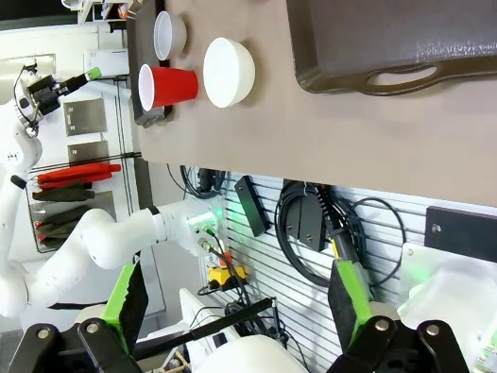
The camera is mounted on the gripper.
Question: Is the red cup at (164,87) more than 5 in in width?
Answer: no

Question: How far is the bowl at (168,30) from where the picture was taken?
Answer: The distance between the lens and the bowl at (168,30) is 27.3 in.

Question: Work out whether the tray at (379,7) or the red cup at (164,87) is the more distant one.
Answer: Comparing the red cup at (164,87) and the tray at (379,7), the more distant object is the red cup.

